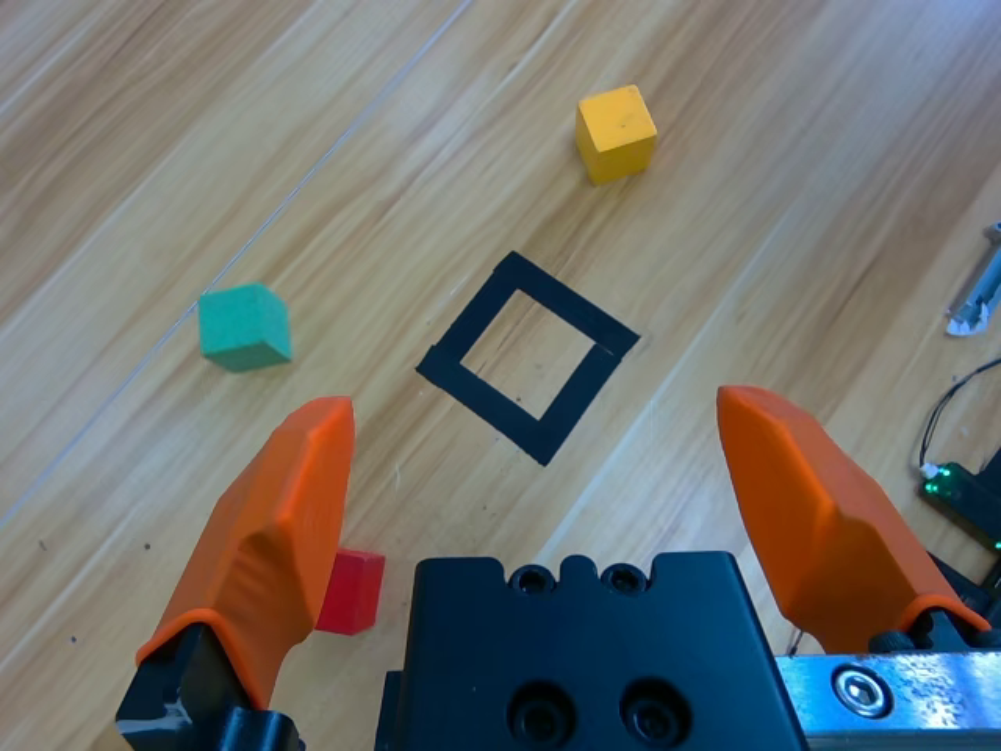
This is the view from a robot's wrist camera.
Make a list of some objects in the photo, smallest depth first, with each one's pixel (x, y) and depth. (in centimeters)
- red cube: [352, 592]; 32.4 cm
- green cube: [244, 327]; 36.9 cm
- yellow cube: [615, 130]; 38.3 cm
- black tape square: [441, 366]; 39.4 cm

